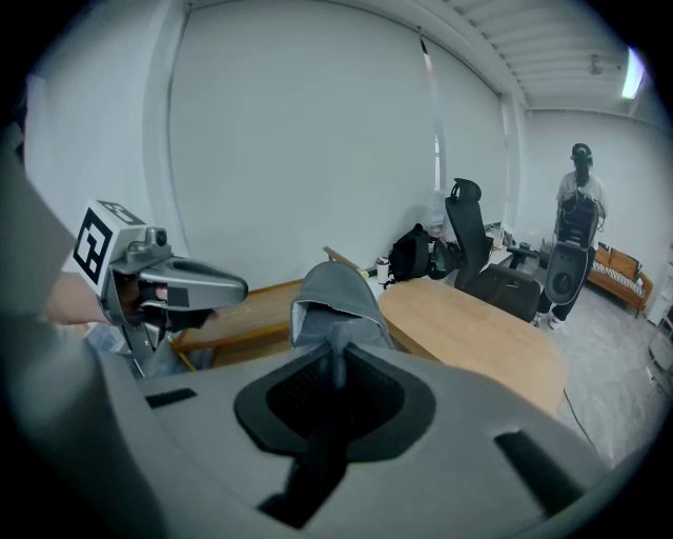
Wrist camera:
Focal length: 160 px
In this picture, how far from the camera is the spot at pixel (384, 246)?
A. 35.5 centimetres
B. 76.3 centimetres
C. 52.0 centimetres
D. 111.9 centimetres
D. 111.9 centimetres

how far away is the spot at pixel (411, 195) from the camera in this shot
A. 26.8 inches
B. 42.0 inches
B. 42.0 inches

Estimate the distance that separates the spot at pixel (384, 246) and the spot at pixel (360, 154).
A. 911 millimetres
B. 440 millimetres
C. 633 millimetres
C. 633 millimetres

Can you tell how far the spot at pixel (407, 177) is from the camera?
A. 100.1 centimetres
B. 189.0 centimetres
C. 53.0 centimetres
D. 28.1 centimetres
A. 100.1 centimetres

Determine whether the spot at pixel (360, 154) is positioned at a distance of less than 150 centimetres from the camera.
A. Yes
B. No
A. Yes

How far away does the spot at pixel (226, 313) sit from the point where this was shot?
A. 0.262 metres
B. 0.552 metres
B. 0.552 metres

